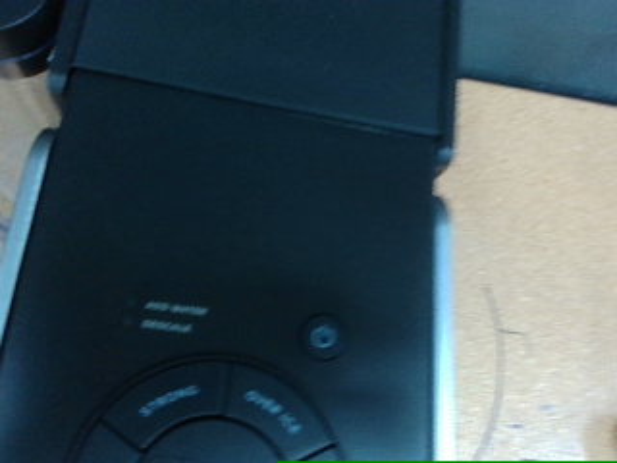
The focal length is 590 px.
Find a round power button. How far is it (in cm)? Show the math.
Location: (322, 332)
Edge pixels: (317, 317), (327, 357)
Span in the image = √((327 - 317)² + (357 - 317)²) = 41 px
Real span ≈ 1.1 cm
Distance from the camera = focal length · real span / span in the image = 590 · 1.1 / 41 = 15.8 cm
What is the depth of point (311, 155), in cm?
17.2
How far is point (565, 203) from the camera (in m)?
0.536
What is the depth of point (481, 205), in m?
0.519
